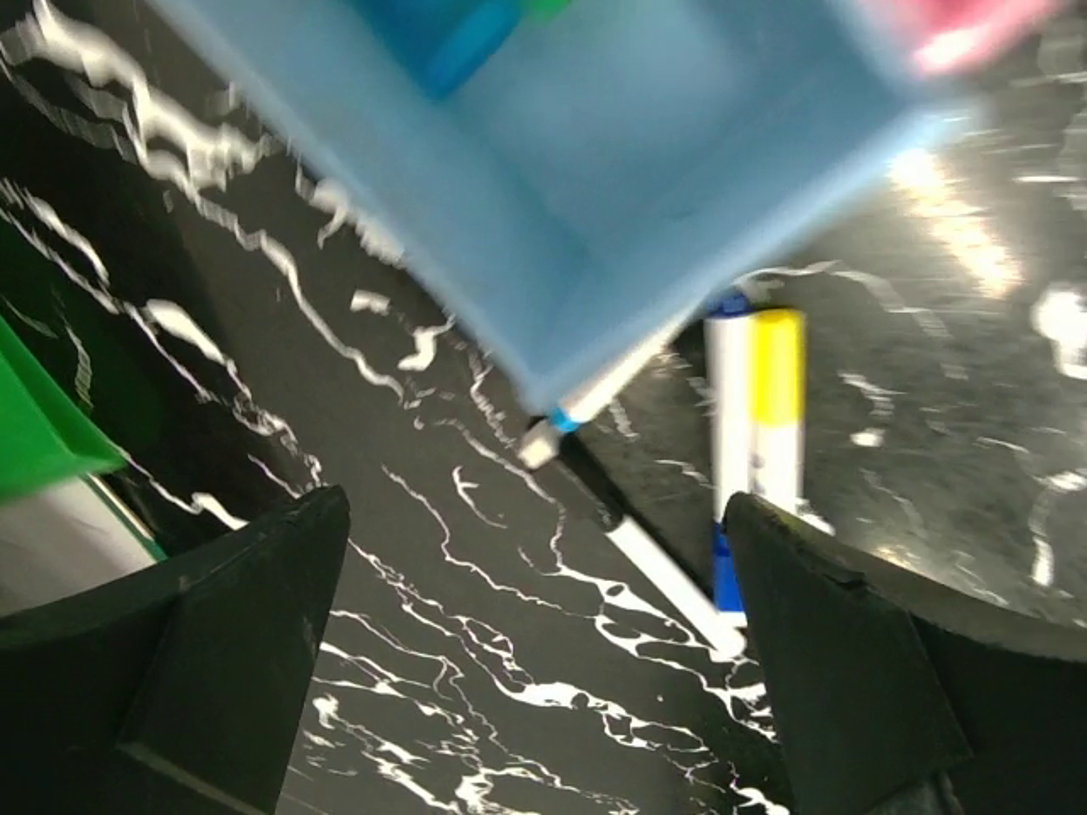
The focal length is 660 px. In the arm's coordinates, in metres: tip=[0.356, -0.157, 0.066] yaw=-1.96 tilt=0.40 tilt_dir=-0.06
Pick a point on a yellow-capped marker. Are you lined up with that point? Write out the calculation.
Yellow-capped marker: pixel (778, 330)
Spot straight below the gripper: (561, 409)
Offset right in the picture ≈ 0.055 m
Offset up in the picture ≈ 0.027 m
Picture right, in the arm's axes = (cos(yaw), sin(yaw)) = (cos(-1.96), sin(-1.96)) = (-0.379, -0.925)
Picture up, in the arm's axes = (-sin(yaw), cos(yaw)) = (0.925, -0.379)
Move = offset right * picture right + offset up * picture up = 0.055 * (-0.379, -0.925) + 0.027 * (0.925, -0.379) = (0.004, -0.061) m
New position = tip + move = (0.356, -0.157) + (0.004, -0.061) = (0.360, -0.218) m
Distance to move = sqrt(0.004^2 + (-0.061)^2) = 0.061 m
Lined up (within 0.02 m)? 0.061 >= 0.02, so no
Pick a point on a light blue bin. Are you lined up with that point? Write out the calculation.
Light blue bin: pixel (642, 148)
Spot straight below the gripper: (561, 409)
Offset right in the picture ≈ 0.017 m
Offset up in the picture ≈ 0.070 m
Picture right, in the arm's axes = (cos(yaw), sin(yaw)) = (cos(-1.96), sin(-1.96)) = (-0.379, -0.925)
Picture up, in the arm's axes = (-sin(yaw), cos(yaw)) = (0.925, -0.379)
Move = offset right * picture right + offset up * picture up = 0.017 * (-0.379, -0.925) + 0.070 * (0.925, -0.379) = (0.058, -0.042) m
New position = tip + move = (0.356, -0.157) + (0.058, -0.042) = (0.414, -0.199) m
Distance to move = sqrt(0.058^2 + (-0.042)^2) = 0.072 m
Lined up (within 0.02 m)? 0.072 >= 0.02, so no
